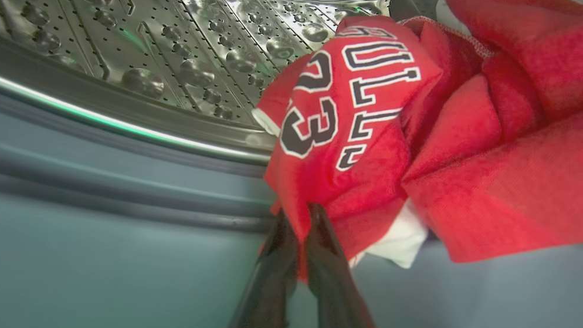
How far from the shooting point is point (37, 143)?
9.7 cm

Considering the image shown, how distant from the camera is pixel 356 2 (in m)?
0.299

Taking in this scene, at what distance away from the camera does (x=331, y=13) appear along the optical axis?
0.958ft

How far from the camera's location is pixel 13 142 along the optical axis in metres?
0.094

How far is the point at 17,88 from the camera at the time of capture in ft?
0.330

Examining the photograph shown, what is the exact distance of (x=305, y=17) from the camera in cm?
28.9

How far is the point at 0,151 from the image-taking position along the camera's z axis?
0.295 feet
